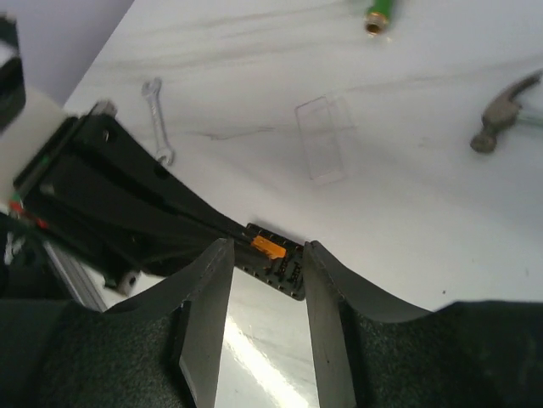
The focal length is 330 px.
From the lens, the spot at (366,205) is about 33.6cm away.
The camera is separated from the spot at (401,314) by 6.7cm.
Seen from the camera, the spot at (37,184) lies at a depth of 15.9cm.
